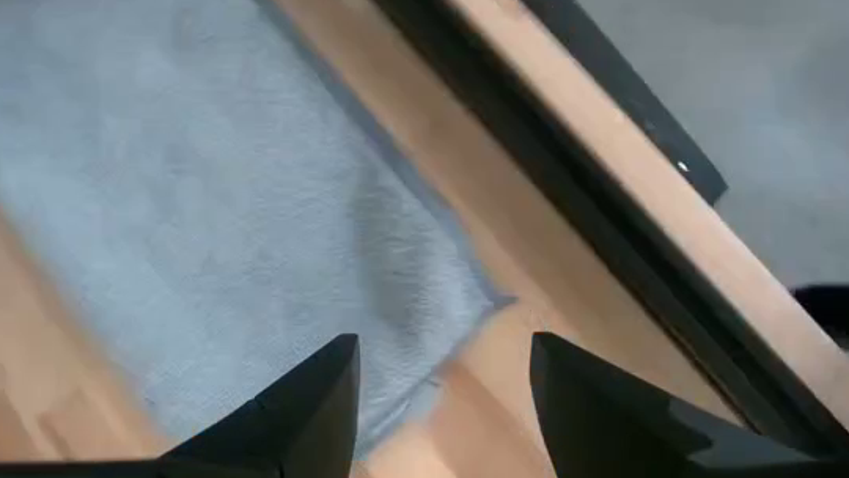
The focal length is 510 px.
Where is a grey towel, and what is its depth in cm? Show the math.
Location: (233, 236)
Edge pixels: (52, 274), (319, 77)
Apparent size = sqrt((319 - 52)**2 + (274 - 77)**2) = 332 px
True size ~ 15.2 cm
Distance = focal length * true size / apparent size = 510 * 15.2 / 332 = 23.3 cm
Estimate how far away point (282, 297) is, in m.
0.218
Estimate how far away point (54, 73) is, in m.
0.239
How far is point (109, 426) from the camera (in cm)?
22.4
